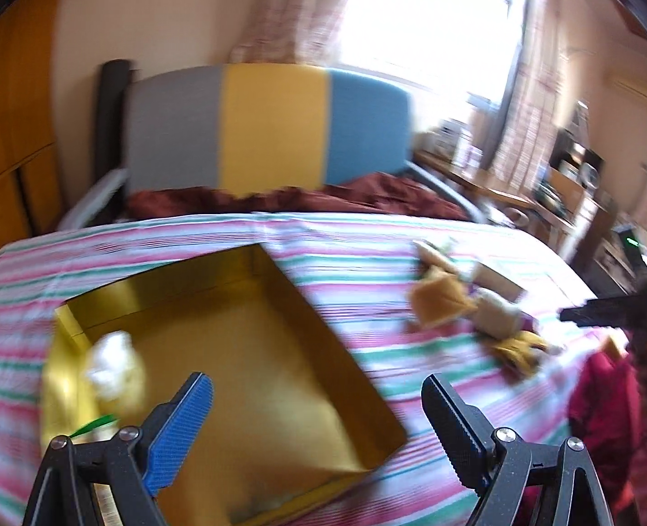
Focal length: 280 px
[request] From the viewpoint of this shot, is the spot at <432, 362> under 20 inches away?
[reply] yep
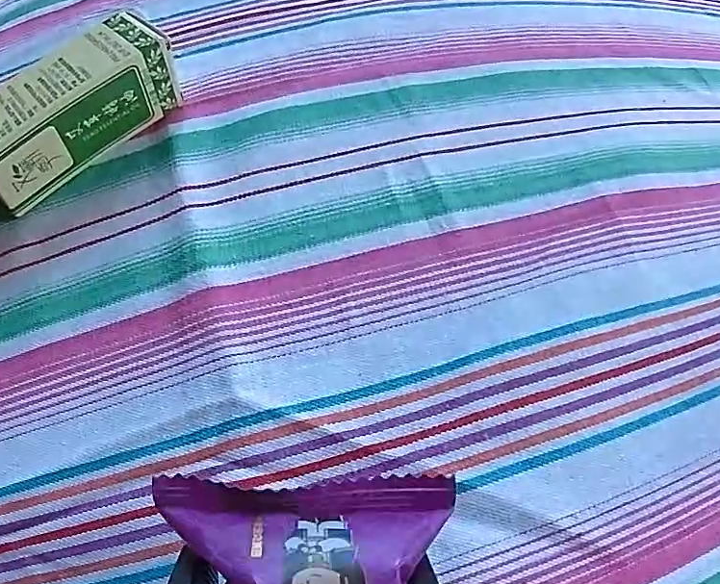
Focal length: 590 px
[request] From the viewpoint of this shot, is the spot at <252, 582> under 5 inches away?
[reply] yep
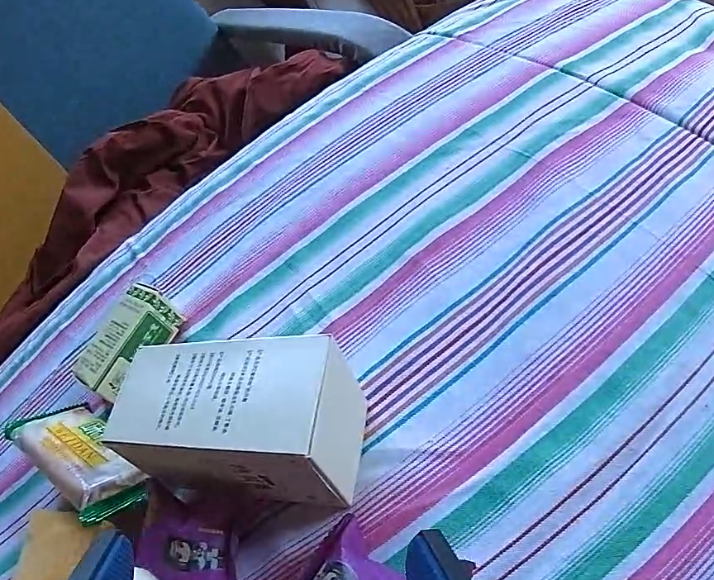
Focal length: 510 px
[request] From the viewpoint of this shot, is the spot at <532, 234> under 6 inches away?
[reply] nope
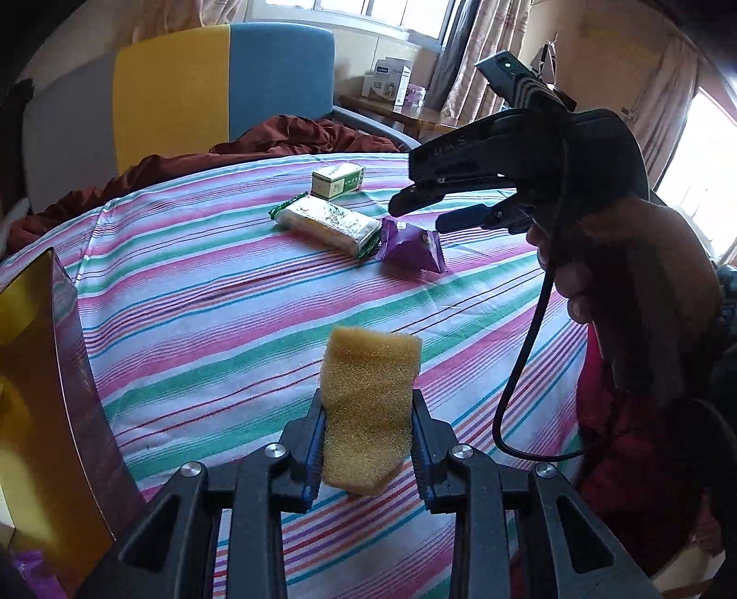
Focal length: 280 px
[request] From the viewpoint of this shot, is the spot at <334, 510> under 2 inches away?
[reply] nope
